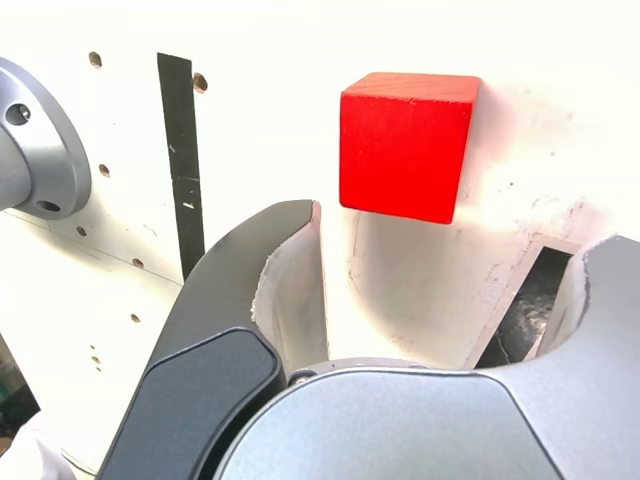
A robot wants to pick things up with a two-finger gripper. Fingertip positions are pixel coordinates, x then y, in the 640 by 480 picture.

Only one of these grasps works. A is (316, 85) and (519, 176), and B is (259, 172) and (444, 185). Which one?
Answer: A

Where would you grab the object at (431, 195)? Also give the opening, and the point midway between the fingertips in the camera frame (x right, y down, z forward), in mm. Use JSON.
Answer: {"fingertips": [[337, 126], [500, 143]], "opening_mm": 62, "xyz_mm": [37, -40, 148]}

